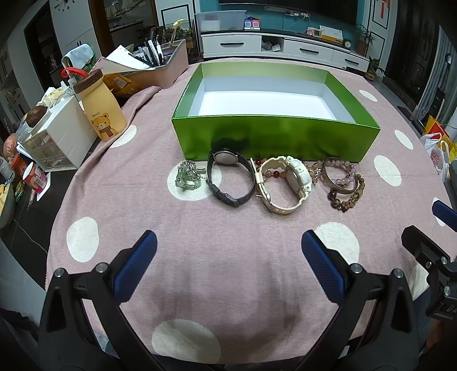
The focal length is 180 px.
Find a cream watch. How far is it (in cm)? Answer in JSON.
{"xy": [297, 175], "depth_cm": 17.6}
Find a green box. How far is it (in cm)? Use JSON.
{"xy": [260, 110], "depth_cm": 30.2}
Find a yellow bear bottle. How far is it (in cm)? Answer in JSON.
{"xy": [102, 110], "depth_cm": 24.0}
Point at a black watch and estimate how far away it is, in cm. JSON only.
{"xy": [224, 156], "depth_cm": 21.6}
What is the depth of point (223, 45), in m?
1.380
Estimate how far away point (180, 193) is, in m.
0.213
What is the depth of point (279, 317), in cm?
12.7
